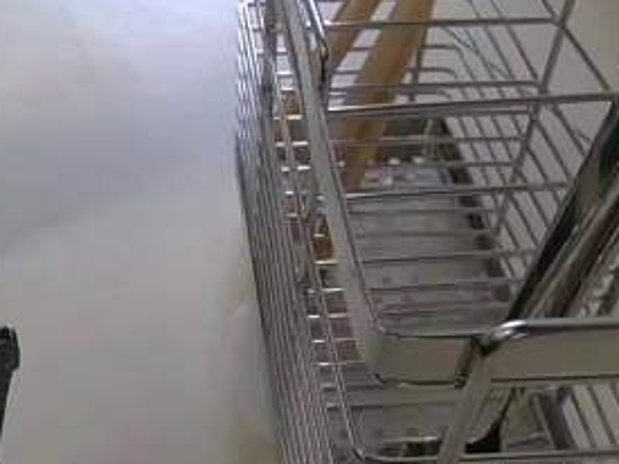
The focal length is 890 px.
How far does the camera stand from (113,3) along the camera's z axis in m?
0.451

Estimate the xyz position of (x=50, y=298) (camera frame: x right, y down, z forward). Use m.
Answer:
(-0.092, 0.024, 0.308)

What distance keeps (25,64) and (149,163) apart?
94 mm

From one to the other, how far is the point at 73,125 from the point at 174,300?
0.111 metres

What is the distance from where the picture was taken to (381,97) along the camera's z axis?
30.5 cm

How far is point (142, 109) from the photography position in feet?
1.282

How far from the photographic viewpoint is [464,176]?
1.110 feet

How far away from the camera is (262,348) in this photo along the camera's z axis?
30.5 cm

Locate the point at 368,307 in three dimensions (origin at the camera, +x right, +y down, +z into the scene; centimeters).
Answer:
(0.9, 1.1, 13.5)

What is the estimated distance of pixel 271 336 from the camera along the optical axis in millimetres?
287

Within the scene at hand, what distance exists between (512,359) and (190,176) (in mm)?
245

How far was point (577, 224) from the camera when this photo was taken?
18.8 centimetres

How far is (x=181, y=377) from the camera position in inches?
11.40

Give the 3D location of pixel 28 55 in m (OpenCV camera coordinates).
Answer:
(-0.133, -0.083, 0.412)

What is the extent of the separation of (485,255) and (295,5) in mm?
161

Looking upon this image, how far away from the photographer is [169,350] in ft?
0.975
